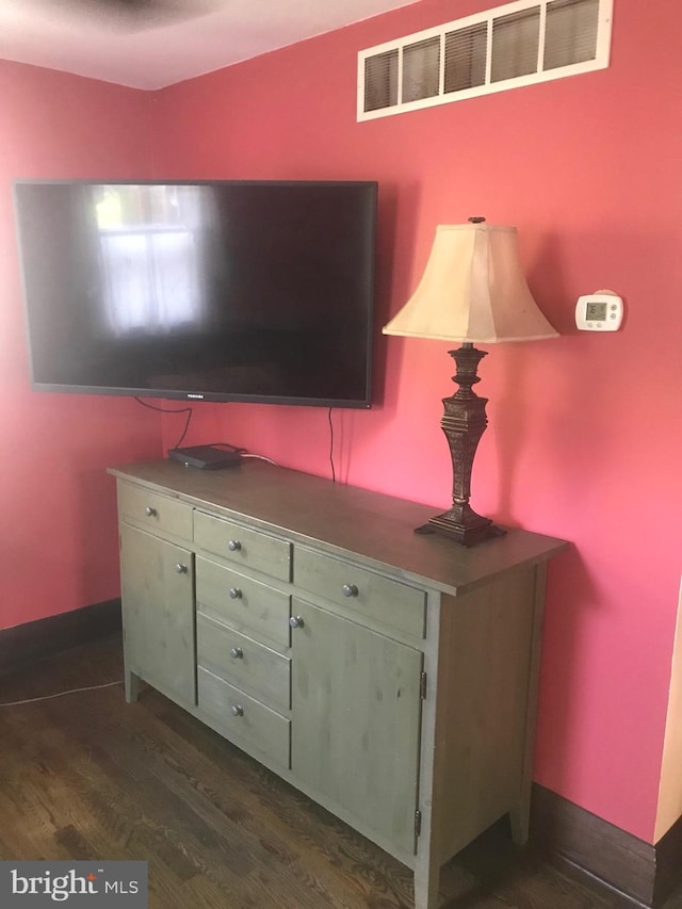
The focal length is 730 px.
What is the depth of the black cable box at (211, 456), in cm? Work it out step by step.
Edge pixels: (167, 453), (244, 453)
True span ≈ 28.0 cm
Apparent span = 244 - 167 = 77 px
Depth = focal length * true span / apparent span = 730 * 28.0 / 77 = 265.5 cm
